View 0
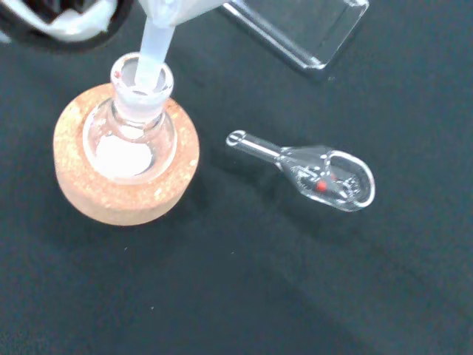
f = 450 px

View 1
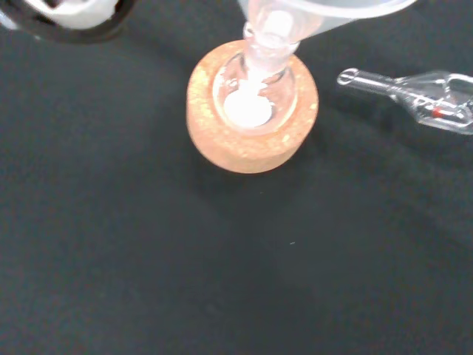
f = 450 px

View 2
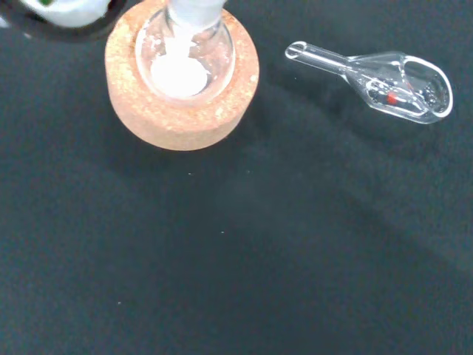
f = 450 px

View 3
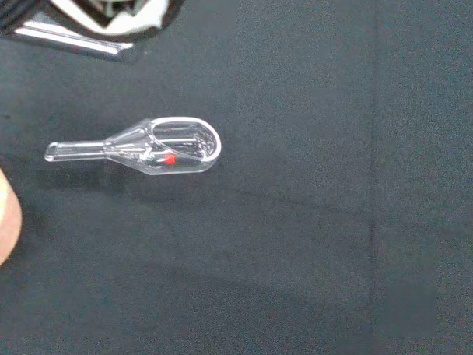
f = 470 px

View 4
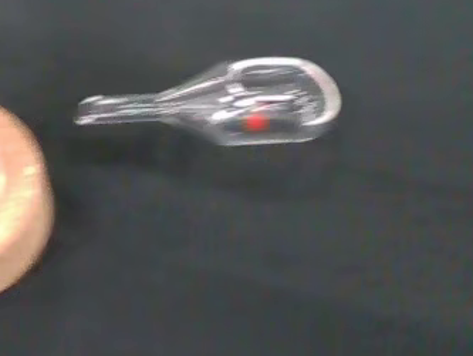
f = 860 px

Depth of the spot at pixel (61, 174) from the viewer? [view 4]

Close to 35.7 centimetres.

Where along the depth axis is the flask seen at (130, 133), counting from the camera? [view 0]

Approximately 22.9 centimetres.

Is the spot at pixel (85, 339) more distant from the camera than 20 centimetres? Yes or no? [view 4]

yes

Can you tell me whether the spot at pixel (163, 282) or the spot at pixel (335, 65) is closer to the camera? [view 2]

The closer one is the spot at pixel (163, 282).

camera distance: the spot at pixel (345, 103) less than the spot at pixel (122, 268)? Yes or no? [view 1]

no

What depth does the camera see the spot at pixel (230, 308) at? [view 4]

Roughly 33.5 centimetres.

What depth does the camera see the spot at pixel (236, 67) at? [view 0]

33.5 centimetres.

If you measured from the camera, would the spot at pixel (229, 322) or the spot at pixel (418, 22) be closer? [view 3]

The spot at pixel (229, 322), it seems.

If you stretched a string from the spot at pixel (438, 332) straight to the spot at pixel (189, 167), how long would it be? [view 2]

That's roughly 16.7 centimetres.

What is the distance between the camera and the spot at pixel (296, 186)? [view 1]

The camera is 28.8 centimetres from the spot at pixel (296, 186).

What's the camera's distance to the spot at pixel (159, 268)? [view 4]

34.1 centimetres from the camera.

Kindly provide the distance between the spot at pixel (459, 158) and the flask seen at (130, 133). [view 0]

27.8 centimetres

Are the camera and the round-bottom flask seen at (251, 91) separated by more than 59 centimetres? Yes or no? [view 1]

no

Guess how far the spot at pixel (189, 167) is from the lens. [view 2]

24.9 centimetres, roughly.

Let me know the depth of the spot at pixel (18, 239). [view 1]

Somewhere near 25.6 centimetres.

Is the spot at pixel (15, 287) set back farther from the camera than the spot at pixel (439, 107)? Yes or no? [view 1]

no

